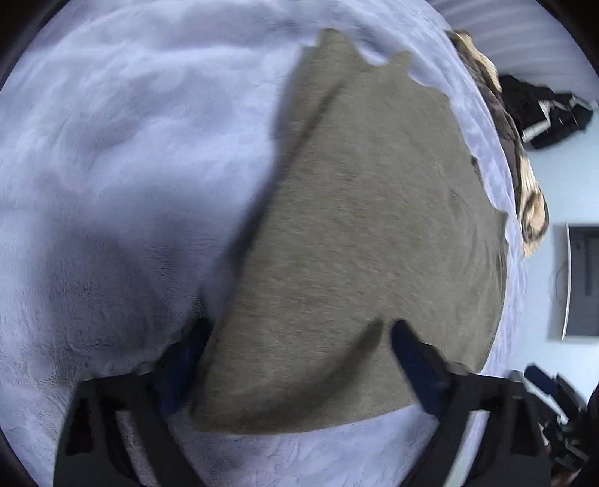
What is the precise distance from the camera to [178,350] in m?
0.073

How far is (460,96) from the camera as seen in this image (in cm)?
30.3
